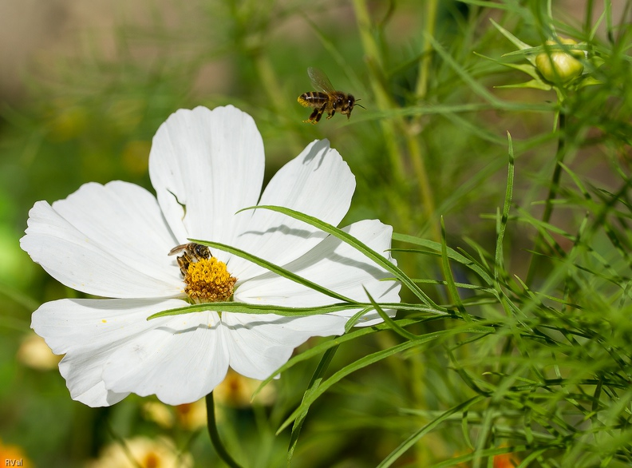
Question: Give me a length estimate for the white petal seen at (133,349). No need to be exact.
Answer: 4 cm

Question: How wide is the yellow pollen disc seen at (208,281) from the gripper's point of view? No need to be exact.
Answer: 1 cm

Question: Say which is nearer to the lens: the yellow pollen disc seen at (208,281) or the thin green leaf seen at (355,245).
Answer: The thin green leaf

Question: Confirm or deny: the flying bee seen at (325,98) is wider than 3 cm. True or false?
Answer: False

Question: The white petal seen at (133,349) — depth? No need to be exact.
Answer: 19 cm

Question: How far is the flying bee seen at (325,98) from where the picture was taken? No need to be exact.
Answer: 25 cm

